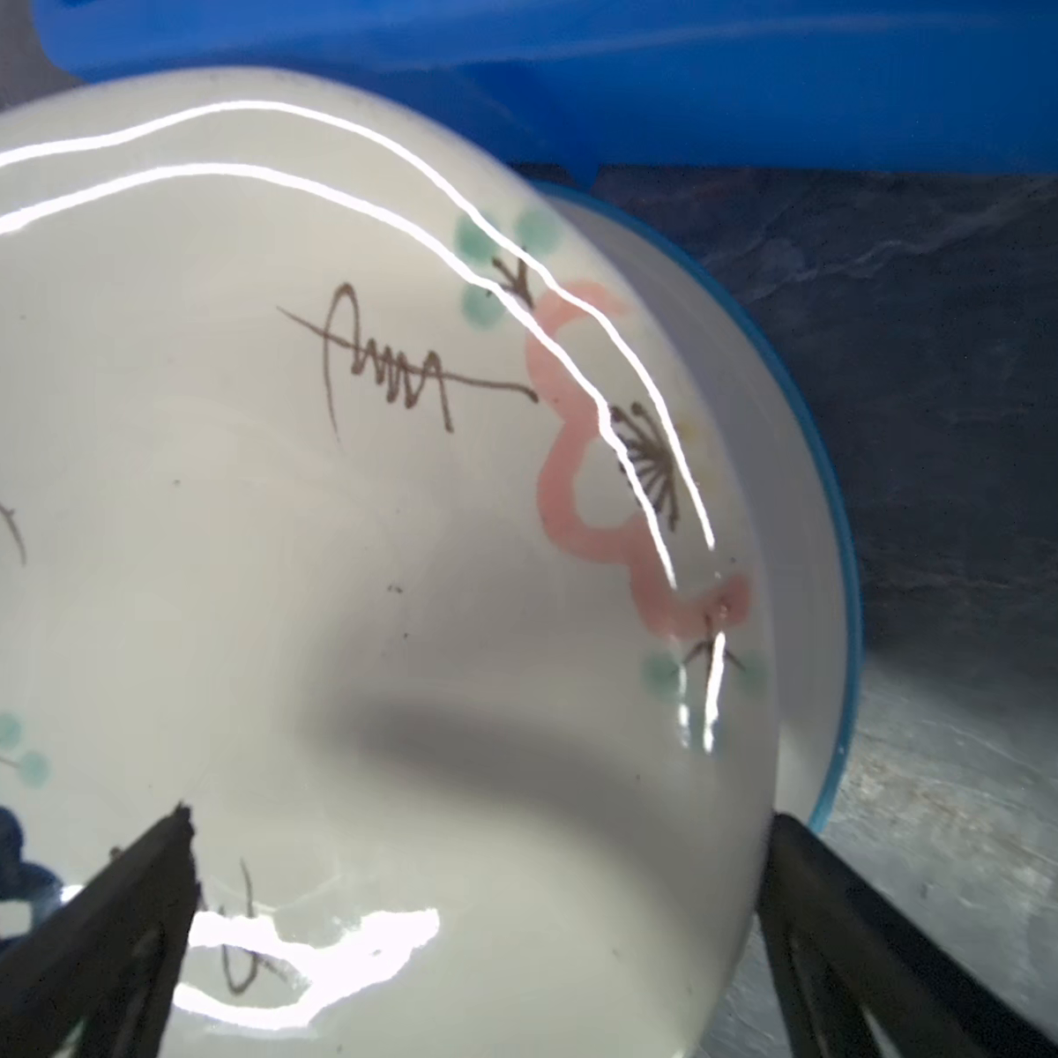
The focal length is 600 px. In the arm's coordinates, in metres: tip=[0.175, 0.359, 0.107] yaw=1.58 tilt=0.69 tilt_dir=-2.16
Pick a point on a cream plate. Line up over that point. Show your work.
Cream plate: pixel (301, 428)
Spot straight below the gripper: (517, 799)
Gap right in the picture ≈ -0.042 m
Gap up in the picture ≈ 0.062 m
Picture right, in the arm's axes = (cos(yaw), sin(yaw)) = (cos(1.58), sin(1.58)) = (-0.009, 1.000)
Picture up, in the arm's axes = (-sin(yaw), cos(yaw)) = (-1.000, -0.009)
Move = gap right · picture right + gap up · picture up = -0.042 · (-0.009, 1.000) + 0.062 · (-1.000, -0.009) = (-0.062, -0.043) m
Target = tip + move = (0.175, 0.359) + (-0.062, -0.043) = (0.113, 0.316) m
Distance to move = √((-0.062)² + (-0.043)²) = 0.075 m
Already lined up (within 0.02 m)? 0.075 ≥ 0.02, so no
